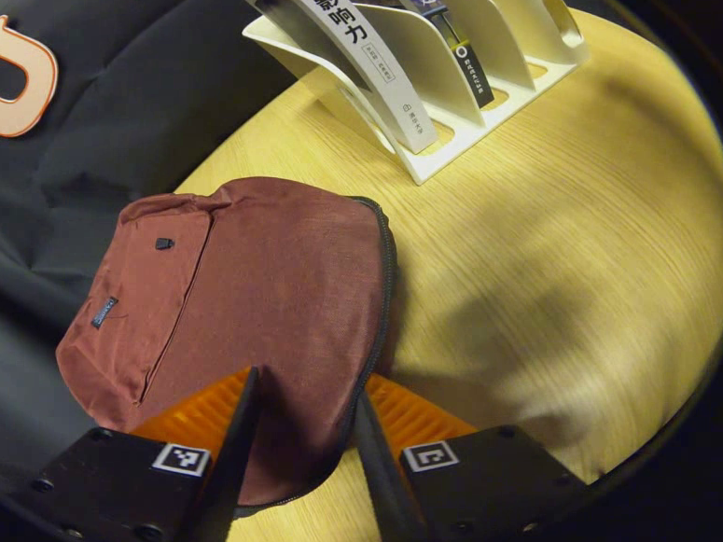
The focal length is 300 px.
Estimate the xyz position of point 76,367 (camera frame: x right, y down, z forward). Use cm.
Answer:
(-28.7, 12.8, 19.1)

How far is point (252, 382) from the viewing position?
0.420ft

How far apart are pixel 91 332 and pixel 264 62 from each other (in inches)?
23.64

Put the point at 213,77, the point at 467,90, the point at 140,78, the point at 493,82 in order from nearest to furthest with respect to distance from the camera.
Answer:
the point at 467,90, the point at 493,82, the point at 140,78, the point at 213,77

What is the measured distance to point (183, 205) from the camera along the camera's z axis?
28.0 centimetres

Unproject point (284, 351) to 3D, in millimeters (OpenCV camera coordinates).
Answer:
(-41, 51, 157)

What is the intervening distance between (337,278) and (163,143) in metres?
0.572

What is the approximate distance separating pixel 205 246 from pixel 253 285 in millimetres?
86

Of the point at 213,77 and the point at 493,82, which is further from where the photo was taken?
the point at 213,77

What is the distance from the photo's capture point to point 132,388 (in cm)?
18.1

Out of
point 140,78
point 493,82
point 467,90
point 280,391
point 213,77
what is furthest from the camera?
point 213,77

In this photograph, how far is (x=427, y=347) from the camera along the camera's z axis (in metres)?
0.200

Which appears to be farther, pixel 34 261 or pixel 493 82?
pixel 34 261

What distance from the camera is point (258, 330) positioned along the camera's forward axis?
17.2cm

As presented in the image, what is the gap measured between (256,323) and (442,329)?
12.5 cm

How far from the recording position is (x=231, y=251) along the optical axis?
8.46 inches

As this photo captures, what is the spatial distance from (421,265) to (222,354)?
0.161 m

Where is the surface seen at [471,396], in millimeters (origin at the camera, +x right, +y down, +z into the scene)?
(76, 91, 171)

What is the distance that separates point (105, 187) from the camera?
0.463m

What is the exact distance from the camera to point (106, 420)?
15.3 centimetres

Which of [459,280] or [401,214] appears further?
[401,214]

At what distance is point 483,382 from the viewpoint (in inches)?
6.74

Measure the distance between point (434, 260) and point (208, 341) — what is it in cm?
17.9
